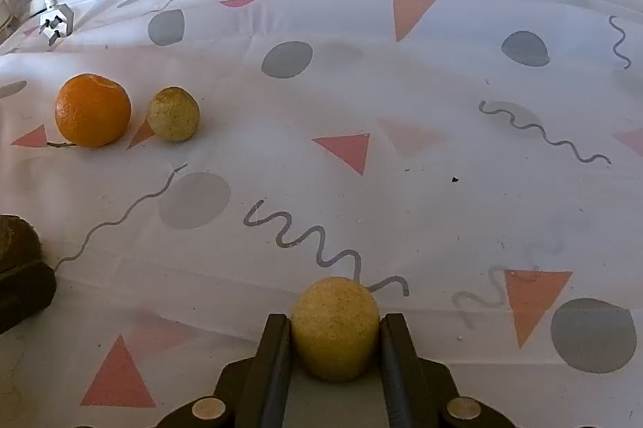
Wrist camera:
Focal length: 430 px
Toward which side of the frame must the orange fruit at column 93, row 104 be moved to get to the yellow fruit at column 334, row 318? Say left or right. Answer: Right
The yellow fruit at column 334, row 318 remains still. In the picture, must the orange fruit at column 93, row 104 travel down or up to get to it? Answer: Down
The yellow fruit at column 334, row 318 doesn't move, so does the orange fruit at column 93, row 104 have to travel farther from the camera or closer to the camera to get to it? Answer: Closer
